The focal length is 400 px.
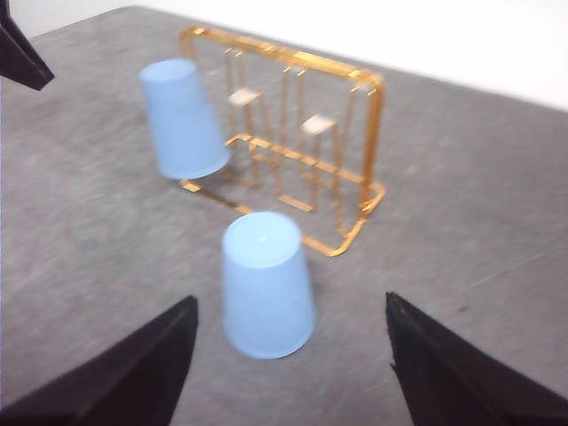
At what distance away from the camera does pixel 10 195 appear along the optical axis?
0.488 meters

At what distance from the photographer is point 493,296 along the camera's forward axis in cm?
37.7

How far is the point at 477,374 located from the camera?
0.261 feet

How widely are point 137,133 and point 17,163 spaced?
0.512 feet

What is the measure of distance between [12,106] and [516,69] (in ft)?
2.591

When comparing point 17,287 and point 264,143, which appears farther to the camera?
point 264,143

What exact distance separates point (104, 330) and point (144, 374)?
310mm

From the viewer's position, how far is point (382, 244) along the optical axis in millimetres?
424

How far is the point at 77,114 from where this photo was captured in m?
0.619

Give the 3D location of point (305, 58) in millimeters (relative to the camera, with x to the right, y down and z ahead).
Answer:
(12, -133, 348)

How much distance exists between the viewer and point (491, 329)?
1.160ft

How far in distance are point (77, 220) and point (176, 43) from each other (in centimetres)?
49.7

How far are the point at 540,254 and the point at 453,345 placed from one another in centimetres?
38.7

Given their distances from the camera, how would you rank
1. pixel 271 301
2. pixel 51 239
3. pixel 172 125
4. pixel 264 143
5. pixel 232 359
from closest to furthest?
pixel 271 301
pixel 232 359
pixel 172 125
pixel 51 239
pixel 264 143

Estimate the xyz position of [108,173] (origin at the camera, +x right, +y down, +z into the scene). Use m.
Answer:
(-0.234, -0.049, 0.516)

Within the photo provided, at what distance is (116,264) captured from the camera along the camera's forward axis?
41.1 centimetres

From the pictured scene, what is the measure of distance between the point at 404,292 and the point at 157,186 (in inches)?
12.39

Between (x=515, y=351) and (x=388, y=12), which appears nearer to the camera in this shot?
(x=515, y=351)

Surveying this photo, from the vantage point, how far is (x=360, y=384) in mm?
321

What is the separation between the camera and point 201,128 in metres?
0.420

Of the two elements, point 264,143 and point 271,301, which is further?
point 264,143

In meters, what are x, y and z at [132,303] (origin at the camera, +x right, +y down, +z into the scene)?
(-0.148, 0.086, 0.376)

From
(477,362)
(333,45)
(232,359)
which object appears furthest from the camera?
(333,45)
